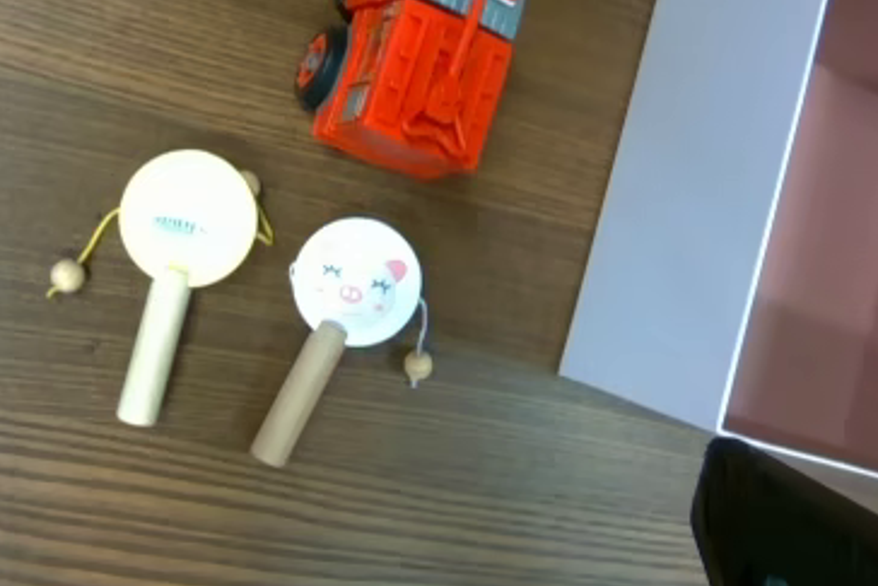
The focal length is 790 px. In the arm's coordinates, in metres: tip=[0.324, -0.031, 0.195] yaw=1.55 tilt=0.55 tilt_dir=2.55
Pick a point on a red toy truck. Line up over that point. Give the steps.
Red toy truck: pixel (401, 75)
Spot straight below the gripper: (149, 288)
Gap right in the picture ~ 0.073 m
Gap up in the picture ~ 0.074 m
Picture right, in the arm's axes = (cos(yaw), sin(yaw)) = (cos(1.55), sin(1.55)) = (0.021, 1.000)
Picture up, in the arm's axes = (-sin(yaw), cos(yaw)) = (-1.000, 0.021)
Move = gap right * picture right + gap up * picture up = 0.073 * (0.021, 1.000) + 0.074 * (-1.000, 0.021) = (-0.072, 0.075) m
New position = tip + move = (0.324, -0.031) + (-0.072, 0.075) = (0.252, 0.044) m
Distance to move = sqrt((-0.072)**2 + 0.075**2) = 0.104 m
Lined up to begin with (within 0.02 m)? 0.104 >= 0.02, so no
